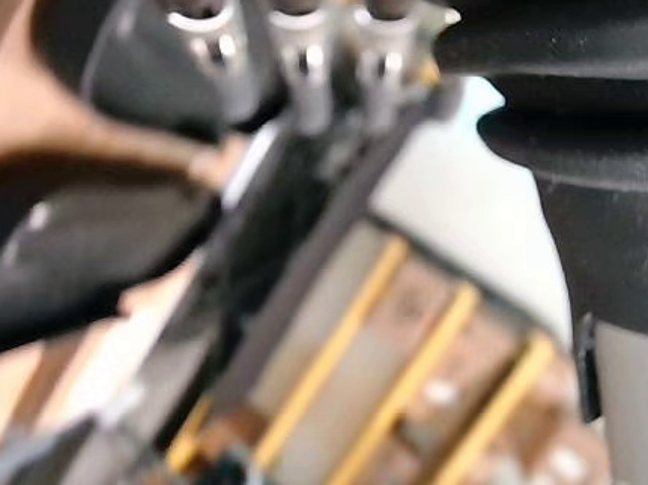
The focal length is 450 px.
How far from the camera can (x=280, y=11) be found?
0.126 meters

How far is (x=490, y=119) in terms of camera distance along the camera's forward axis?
0.252ft

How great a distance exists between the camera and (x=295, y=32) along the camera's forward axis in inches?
5.24

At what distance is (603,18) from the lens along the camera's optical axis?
50mm

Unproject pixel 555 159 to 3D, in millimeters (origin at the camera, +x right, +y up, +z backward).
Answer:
(32, 12, -63)

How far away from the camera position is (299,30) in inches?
5.22

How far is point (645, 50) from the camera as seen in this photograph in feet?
0.161

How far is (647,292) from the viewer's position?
0.218 ft

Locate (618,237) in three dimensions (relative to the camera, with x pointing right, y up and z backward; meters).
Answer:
(0.042, 0.001, -0.066)

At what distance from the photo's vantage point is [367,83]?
0.503 ft

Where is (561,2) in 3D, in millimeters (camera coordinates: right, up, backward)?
(29, 29, -53)

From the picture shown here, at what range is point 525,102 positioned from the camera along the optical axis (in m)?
0.069
